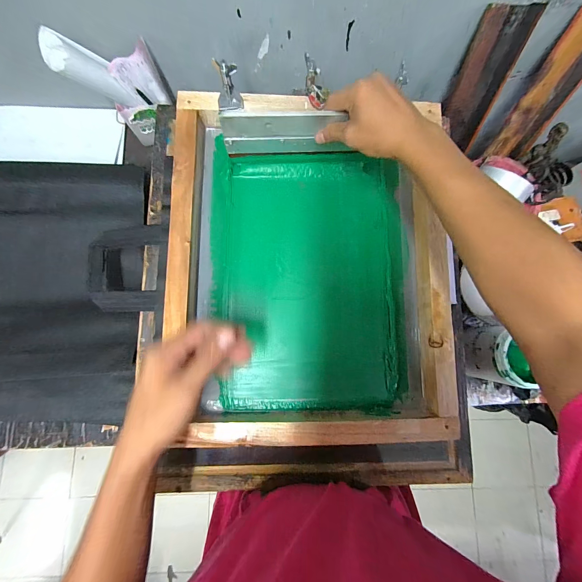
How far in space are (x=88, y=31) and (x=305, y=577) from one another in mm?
1319

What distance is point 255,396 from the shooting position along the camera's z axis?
403mm

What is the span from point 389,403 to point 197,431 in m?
0.28

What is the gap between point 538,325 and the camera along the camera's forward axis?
0.743 feet

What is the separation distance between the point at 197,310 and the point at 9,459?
5.071 feet

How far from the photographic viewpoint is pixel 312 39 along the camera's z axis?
0.46 metres

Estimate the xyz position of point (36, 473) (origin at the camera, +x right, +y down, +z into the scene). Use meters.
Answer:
(-1.152, 0.827, 1.235)

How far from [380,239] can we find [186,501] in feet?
3.02

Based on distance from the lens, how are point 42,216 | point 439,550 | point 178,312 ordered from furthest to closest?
point 42,216
point 178,312
point 439,550

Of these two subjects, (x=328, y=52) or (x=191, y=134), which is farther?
(x=328, y=52)

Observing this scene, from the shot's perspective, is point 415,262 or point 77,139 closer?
point 415,262

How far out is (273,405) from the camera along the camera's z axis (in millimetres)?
403

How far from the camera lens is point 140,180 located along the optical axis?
0.49m

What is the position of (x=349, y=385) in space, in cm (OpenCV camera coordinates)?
(9.0, 14.6, 42.0)

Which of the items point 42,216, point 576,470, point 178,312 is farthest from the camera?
point 42,216

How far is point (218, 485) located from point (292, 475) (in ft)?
0.35

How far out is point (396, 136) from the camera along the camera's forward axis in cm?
29.5

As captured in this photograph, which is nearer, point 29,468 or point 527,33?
point 527,33

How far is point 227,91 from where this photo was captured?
1.340 feet

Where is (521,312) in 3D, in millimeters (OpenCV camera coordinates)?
(201, 19, 238)

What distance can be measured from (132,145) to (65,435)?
0.61 metres

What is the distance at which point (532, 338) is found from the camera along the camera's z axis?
0.23m

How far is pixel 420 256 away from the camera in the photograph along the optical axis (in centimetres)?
42.9
